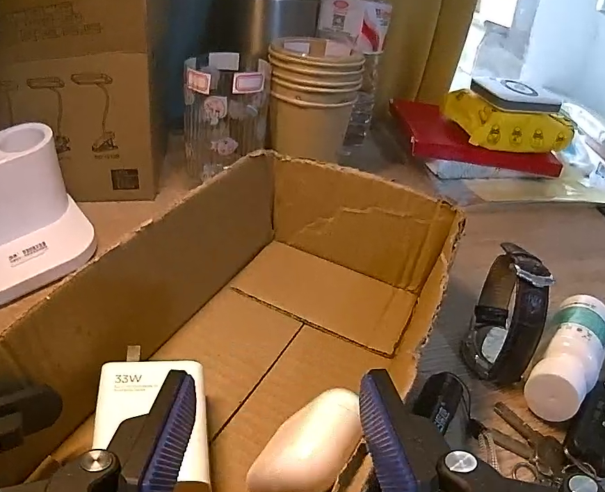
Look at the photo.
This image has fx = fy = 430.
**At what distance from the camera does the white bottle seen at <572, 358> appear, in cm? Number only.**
18.8

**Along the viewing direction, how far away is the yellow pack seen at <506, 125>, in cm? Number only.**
36.9

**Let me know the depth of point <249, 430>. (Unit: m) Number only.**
0.181

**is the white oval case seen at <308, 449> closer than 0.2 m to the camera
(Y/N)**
Y

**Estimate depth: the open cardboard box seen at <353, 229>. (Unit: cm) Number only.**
26.0

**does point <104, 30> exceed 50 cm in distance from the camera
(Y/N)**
N

